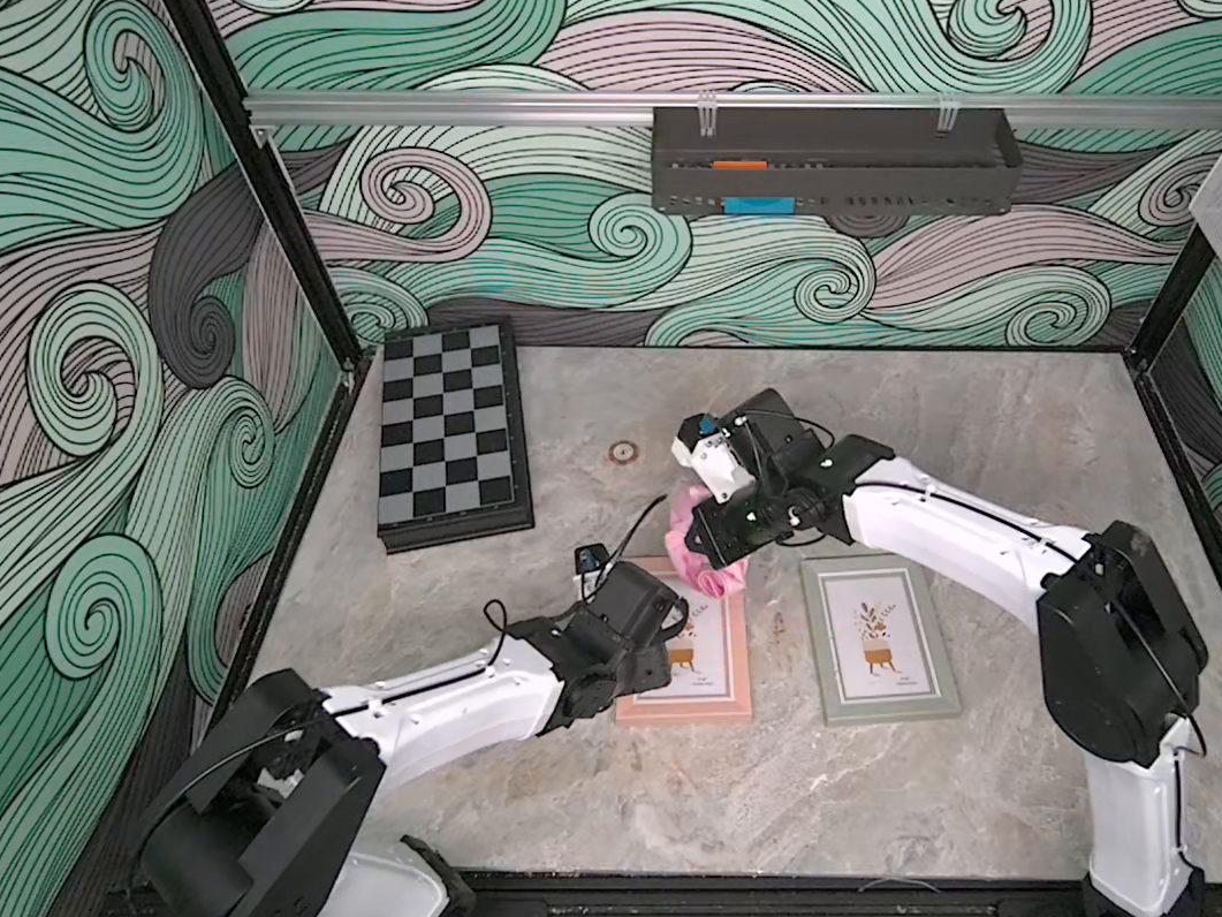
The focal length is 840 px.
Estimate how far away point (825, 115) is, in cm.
96.4
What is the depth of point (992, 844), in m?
0.810
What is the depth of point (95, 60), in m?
0.769
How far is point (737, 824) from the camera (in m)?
0.820
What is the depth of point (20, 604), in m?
0.679
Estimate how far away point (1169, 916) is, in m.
0.633
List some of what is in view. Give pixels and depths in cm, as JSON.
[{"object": "black white chessboard", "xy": [453, 454], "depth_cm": 106.7}]
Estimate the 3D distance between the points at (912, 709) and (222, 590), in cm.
79.2
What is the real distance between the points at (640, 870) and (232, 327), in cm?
75.6
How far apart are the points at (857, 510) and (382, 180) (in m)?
0.776
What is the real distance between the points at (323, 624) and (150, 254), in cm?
43.5
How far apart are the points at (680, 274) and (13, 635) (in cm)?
81.9
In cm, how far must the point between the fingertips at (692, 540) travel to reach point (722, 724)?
19.4
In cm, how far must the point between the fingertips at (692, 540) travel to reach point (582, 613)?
21.9
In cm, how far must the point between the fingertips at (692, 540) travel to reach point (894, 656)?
25.7
